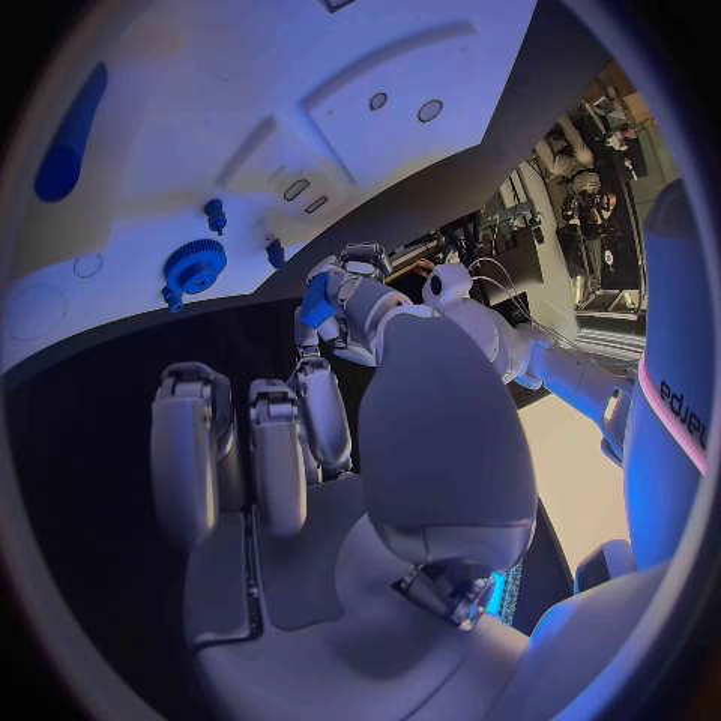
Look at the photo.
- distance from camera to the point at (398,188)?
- 232 millimetres
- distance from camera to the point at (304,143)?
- 103 millimetres
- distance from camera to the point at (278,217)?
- 174 millimetres
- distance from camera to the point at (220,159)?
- 82 millimetres
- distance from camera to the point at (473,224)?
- 537 millimetres
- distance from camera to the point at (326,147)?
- 118 millimetres
